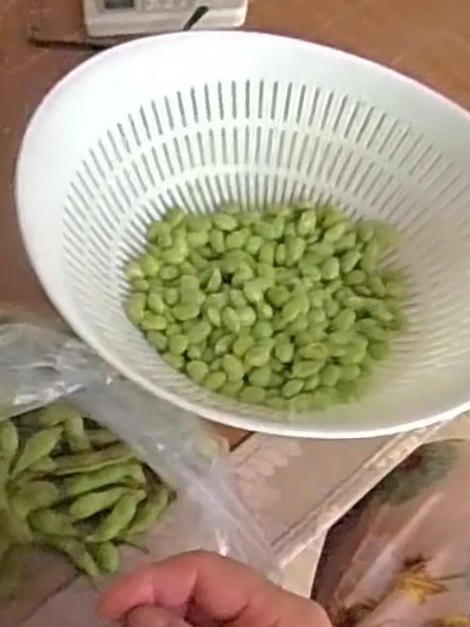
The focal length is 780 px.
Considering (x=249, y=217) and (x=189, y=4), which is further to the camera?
(x=189, y=4)

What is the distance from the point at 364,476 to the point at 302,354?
0.079 meters

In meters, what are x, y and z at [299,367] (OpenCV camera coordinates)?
(0.036, 0.031, 0.448)

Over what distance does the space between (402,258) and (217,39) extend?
0.175 meters

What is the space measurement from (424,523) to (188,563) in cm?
21.4

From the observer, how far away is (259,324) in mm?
467

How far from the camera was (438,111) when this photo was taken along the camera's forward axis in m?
0.497

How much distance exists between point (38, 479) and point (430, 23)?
60.4 cm

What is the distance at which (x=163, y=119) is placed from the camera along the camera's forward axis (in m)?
0.510

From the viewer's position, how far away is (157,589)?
290 millimetres

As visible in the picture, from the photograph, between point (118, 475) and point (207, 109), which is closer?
point (118, 475)

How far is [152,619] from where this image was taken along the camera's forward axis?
0.284 m

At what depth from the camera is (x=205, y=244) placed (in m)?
0.518

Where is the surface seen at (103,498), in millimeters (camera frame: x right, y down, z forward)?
(-72, 101, 415)

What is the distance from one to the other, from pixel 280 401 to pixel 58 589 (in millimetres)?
160

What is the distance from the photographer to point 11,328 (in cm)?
41.2

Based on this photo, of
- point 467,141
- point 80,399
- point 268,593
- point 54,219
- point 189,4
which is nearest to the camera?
point 268,593

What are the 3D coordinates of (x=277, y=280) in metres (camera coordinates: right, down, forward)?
(0.025, -0.018, 0.486)

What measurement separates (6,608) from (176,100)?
32.1cm

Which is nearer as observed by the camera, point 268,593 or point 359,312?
point 268,593

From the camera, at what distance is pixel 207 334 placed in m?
0.460

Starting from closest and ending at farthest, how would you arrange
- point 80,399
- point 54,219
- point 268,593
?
point 268,593, point 80,399, point 54,219

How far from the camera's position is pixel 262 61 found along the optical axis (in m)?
0.516
